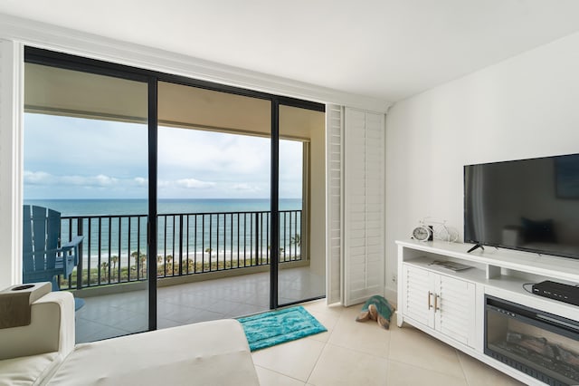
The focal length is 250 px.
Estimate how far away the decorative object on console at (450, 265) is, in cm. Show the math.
Opposite edges: (432, 260), (469, 269)
Real size ~ 34.4 cm
Size in the image = sqrt((469 - 432)**2 + (269 - 260)**2) = 38 px
Depth = focal length * real size / size in the image = 250 * 34.4 / 38 = 226.3 cm
